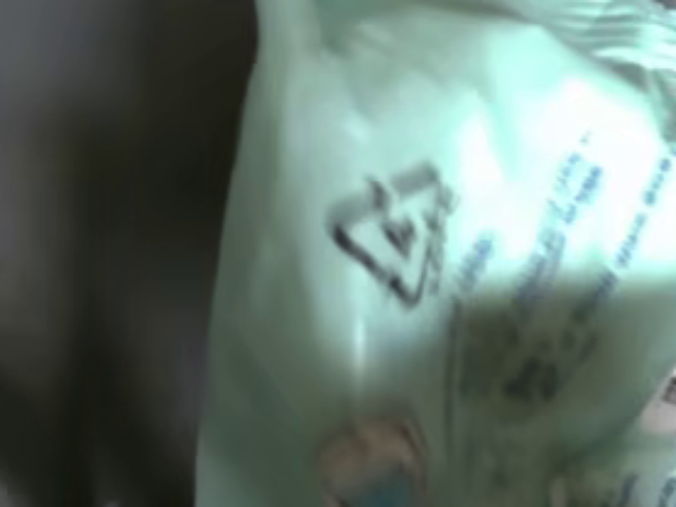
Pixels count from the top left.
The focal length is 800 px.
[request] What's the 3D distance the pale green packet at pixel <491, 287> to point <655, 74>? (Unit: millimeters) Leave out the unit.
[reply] 26
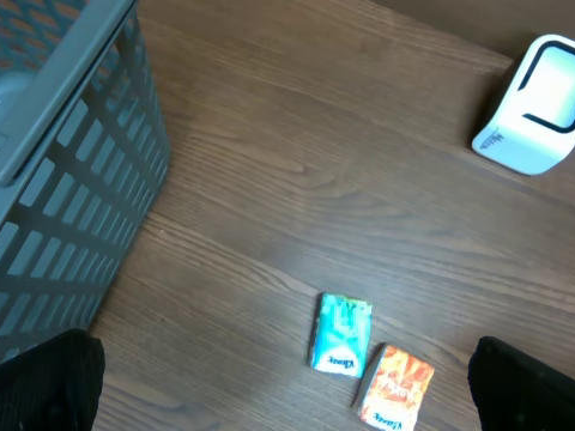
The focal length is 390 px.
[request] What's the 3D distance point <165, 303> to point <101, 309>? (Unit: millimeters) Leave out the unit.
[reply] 67
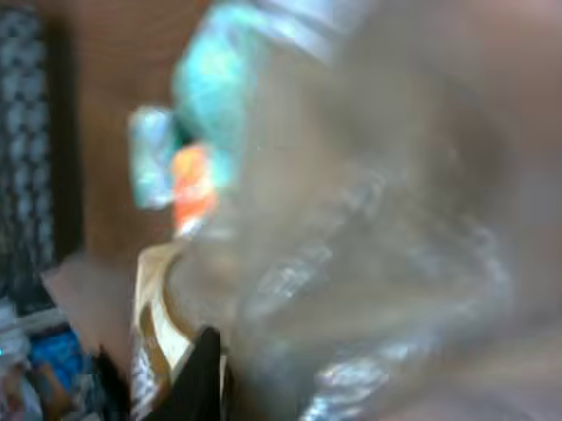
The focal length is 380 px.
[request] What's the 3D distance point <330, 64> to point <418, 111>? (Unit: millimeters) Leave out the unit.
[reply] 57
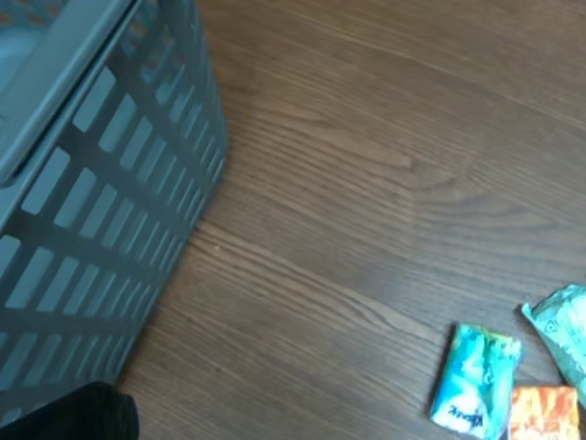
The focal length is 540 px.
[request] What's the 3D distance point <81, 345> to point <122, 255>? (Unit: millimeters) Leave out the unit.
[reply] 53
